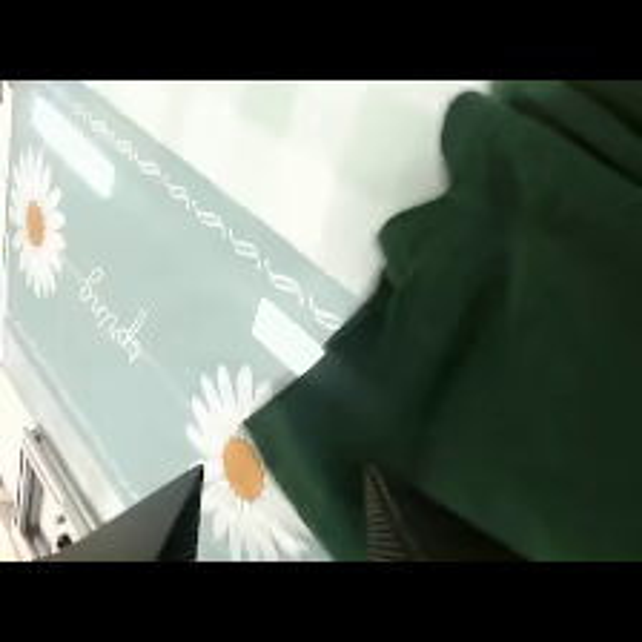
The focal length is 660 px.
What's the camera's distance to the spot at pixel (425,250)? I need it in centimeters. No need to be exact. roughly 26 centimeters
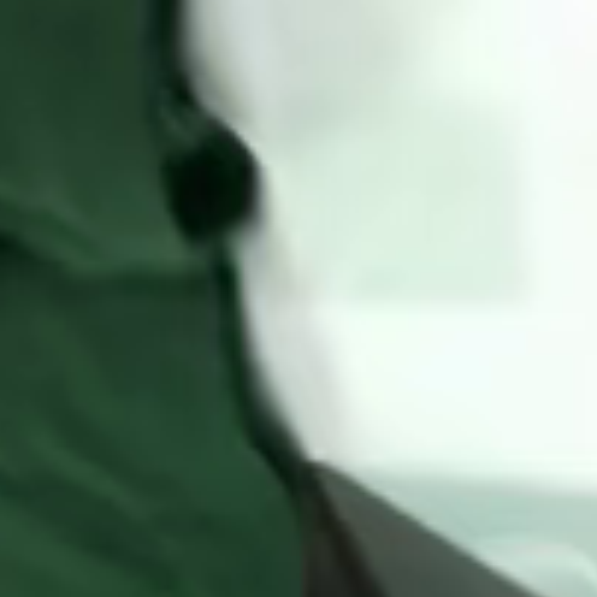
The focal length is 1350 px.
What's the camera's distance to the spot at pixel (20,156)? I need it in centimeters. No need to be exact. roughly 25 centimeters
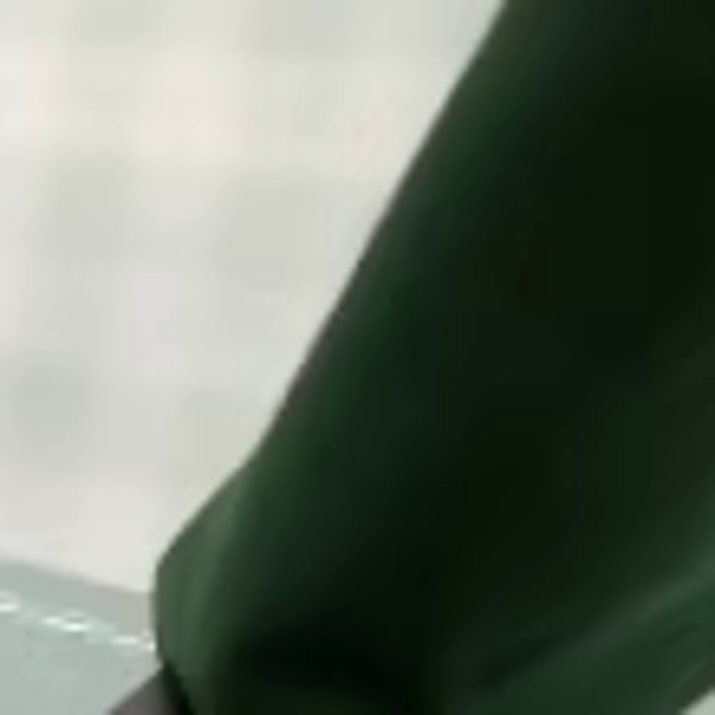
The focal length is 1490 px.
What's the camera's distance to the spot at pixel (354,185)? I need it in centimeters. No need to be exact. roughly 53 centimeters
